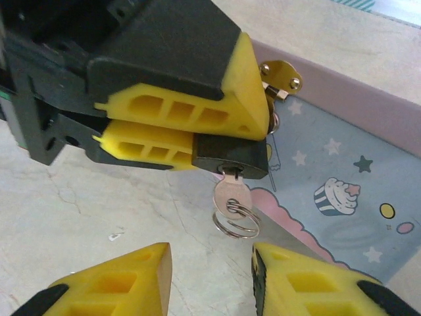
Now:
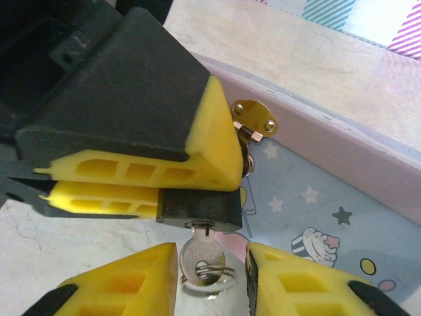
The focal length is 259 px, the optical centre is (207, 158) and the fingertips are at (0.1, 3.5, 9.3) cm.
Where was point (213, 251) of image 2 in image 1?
[242, 193]
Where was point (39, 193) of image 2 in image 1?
[93, 133]
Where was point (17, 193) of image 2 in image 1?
[74, 136]
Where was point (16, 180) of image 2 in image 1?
[77, 119]
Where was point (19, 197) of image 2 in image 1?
[75, 141]
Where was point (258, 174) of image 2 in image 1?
[282, 131]
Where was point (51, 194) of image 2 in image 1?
[104, 135]
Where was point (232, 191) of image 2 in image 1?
[259, 140]
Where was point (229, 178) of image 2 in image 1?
[257, 124]
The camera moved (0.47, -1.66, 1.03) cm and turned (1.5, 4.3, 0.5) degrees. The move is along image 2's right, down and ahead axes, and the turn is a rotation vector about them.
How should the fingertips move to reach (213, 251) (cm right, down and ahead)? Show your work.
Match in image 1: (242, 193)
Lens distortion: small
With the camera's turn undone = (242, 193) rotated by (-1.5, -4.3, -0.5) degrees = (223, 199)
Shift in y = 199 − 251 = -52 px
Pixels from centre = 199 − 158 = 41 px
Depth = (focal length × move down − pixels from centre × move ahead) ÷ shift = (259 × (-1.66) − 41 × 1.03) ÷ (-52) = (-429.94 − 42.23) ÷ (-52) = -472.17 ÷ (-52) = 9.1 cm
Right of the camera = (x − centre x) × depth ÷ focal length = (213 − 207) × 9.1 ÷ 259 = 0.2 cm
Down from the camera = (y − centre y) × depth ÷ focal length = (251 − 158) × 9.1 ÷ 259 = 3.3 cm
Offset = (right, down, depth) − fingertips = (0.2, 3.3, 9.1) − (0.1, 3.5, 9.3) = (0.1, -0.2, -0.2) cm
Would the fingertips close on that exact spot? yes
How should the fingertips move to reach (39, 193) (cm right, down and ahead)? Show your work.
Match in image 1: (93, 133)
Lens distortion: small
With the camera's turn undone = (93, 133) rotated by (-1.5, -4.3, -0.5) degrees = (69, 140)
Shift in y = 140 − 193 = -53 px
Pixels from centre = 140 − 158 = -18 px
Depth = (focal length × move down − pixels from centre × move ahead) ÷ shift = (259 × (-1.66) − (-18) × 1.03) ÷ (-53) = (-429.94 − (-18.54)) ÷ (-53) = -411.4 ÷ (-53) = 7.8 cm
Right of the camera = (x − centre x) × depth ÷ focal length = (39 − 207) × 7.8 ÷ 259 = -5.1 cm
Down from the camera = (y − centre y) × depth ÷ focal length = (193 − 158) × 7.8 ÷ 259 = 1.1 cm
Offset = (right, down, depth) − fingertips = (-5.1, 1.1, 7.8) − (0.1, 3.5, 9.3) = (-5.2, -2.4, -1.5) cm
Would the fingertips close on that exact spot? no
